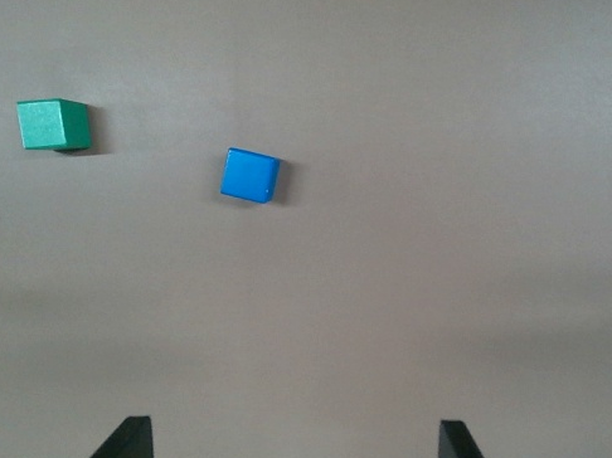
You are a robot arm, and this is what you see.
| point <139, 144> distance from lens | 0.577 m |
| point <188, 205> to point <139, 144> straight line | 0.089 m |
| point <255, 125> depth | 0.560 m |
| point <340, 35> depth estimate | 0.537 m |
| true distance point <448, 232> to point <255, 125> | 0.251 m |
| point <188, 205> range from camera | 0.580 m |
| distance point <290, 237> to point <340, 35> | 0.229 m |
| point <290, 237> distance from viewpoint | 0.570 m |
